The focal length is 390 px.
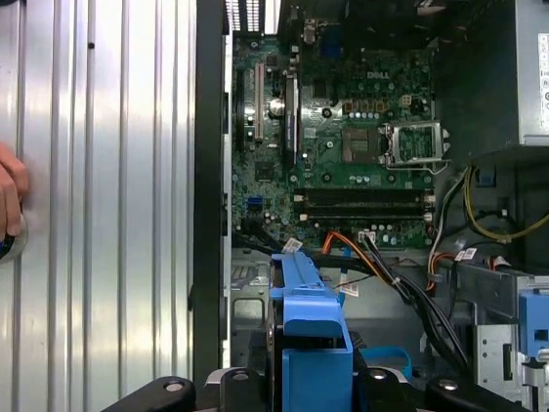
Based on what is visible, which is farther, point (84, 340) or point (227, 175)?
point (84, 340)

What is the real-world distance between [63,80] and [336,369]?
0.475m

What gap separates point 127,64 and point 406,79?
33.2cm

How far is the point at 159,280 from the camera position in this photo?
1.473ft

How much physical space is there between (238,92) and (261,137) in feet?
0.199

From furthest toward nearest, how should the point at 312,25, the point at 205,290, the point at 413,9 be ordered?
the point at 312,25 → the point at 413,9 → the point at 205,290

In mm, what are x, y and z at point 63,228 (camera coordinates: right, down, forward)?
(-243, 27, 447)

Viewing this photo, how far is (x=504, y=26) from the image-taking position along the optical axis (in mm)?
326

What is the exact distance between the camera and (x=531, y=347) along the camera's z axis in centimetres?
29.1

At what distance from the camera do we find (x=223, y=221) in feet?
0.937

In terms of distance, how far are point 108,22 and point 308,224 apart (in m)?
0.338

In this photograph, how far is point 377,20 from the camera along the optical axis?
34.5 cm

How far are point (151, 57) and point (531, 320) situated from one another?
46.6 centimetres

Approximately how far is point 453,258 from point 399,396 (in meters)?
0.353

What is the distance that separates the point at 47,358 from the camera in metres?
0.438

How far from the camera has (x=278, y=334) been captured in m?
0.123

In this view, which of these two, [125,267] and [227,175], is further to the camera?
[125,267]

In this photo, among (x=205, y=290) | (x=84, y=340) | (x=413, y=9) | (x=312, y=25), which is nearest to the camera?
(x=205, y=290)

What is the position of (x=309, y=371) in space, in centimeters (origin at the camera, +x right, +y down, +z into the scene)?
(1.0, 5.0, 11.7)

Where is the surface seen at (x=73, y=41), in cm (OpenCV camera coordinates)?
(-24.0, -19.7, 45.8)

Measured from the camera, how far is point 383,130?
447mm

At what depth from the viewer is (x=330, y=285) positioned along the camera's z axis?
1.283 feet

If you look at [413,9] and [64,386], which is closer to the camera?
[413,9]
